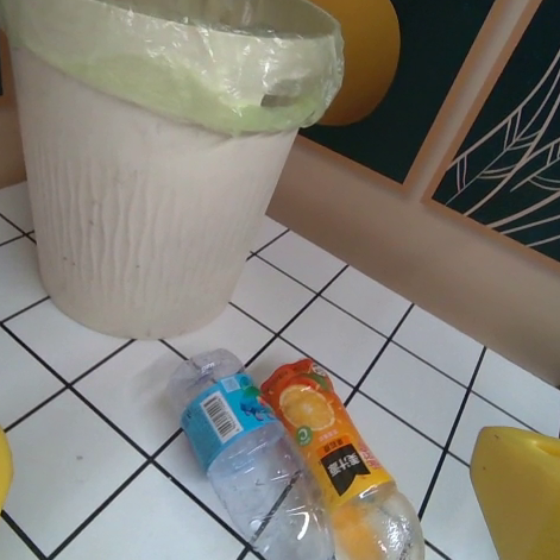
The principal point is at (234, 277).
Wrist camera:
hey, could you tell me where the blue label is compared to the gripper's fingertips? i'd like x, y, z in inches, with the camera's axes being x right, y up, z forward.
(-0.2, -2.6, 10.2)
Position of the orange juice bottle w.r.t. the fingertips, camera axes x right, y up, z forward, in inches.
(3.9, -5.6, 9.5)
